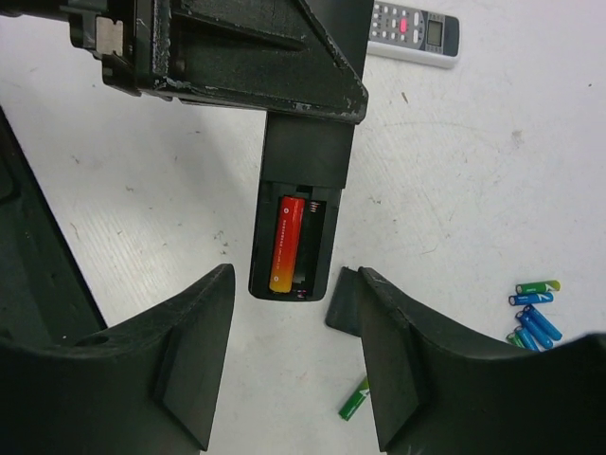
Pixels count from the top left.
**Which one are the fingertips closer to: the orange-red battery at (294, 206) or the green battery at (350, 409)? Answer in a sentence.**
Go with the orange-red battery.

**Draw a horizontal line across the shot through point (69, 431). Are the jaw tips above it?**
Yes.

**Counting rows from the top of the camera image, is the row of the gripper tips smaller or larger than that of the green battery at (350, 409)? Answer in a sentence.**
The row number is smaller for the gripper tips.

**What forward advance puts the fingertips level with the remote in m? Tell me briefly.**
Still 0.303 m.

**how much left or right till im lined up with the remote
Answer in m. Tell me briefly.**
Approximately 0.109 m right.

